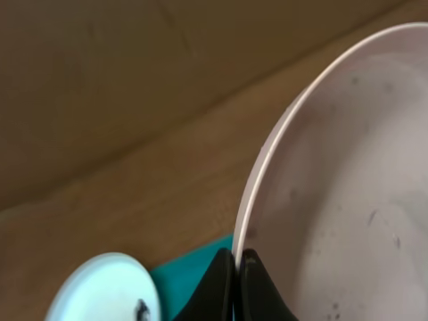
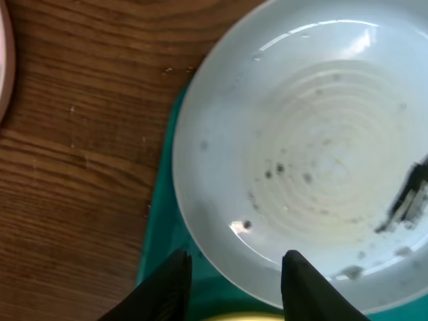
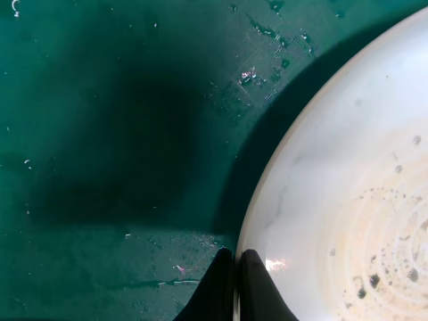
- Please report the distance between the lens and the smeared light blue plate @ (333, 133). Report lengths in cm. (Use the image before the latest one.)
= 17.0
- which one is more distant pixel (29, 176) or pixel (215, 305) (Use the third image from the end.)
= pixel (29, 176)
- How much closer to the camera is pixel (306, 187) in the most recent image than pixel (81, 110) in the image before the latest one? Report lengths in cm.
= 8.7
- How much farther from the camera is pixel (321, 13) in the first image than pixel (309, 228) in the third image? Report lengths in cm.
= 34.5
